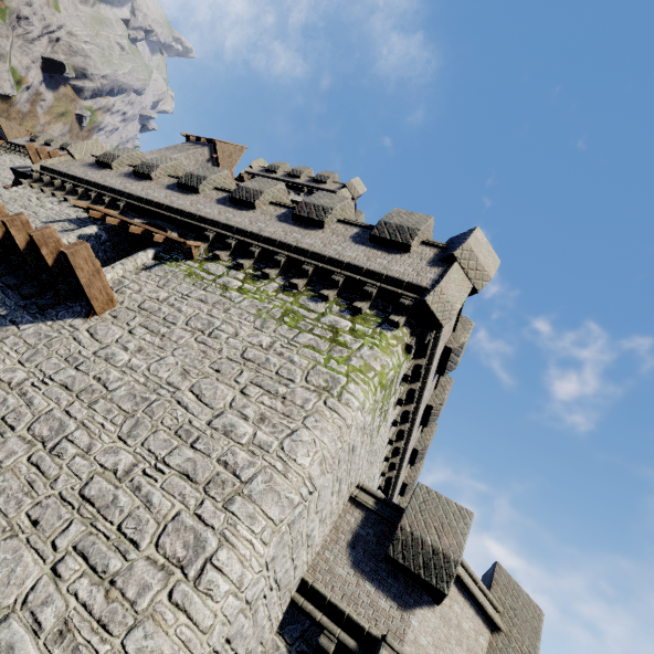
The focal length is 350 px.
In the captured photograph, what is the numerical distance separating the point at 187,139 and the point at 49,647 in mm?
36513

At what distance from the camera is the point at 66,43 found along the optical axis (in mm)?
73652

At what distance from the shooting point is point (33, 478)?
5.54m

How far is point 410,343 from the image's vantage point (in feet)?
28.5

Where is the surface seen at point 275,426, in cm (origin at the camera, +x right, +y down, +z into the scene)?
(-94, 180, 639)

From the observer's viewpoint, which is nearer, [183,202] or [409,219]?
[409,219]

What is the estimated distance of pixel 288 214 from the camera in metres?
12.6

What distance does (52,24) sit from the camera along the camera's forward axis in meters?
69.5

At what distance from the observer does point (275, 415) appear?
6.57 m

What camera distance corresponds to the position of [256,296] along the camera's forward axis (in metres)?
9.49

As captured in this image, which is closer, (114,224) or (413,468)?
(114,224)

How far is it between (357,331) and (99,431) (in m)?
5.55

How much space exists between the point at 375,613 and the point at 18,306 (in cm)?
1120

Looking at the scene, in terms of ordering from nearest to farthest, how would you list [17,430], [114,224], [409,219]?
[17,430], [409,219], [114,224]

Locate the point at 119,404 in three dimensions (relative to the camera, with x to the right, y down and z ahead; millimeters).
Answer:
(-3976, 1481, 6676)

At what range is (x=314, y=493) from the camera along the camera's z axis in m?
6.12

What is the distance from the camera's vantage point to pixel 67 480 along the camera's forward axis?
5.54 m

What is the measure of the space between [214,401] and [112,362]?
2666 millimetres

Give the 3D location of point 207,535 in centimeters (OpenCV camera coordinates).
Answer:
(-171, 294, 500)

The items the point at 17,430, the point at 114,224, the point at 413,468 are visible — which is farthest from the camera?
the point at 413,468

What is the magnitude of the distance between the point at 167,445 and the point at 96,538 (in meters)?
1.54

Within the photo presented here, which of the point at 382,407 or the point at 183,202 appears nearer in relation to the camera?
the point at 382,407

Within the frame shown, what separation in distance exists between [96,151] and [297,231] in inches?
583
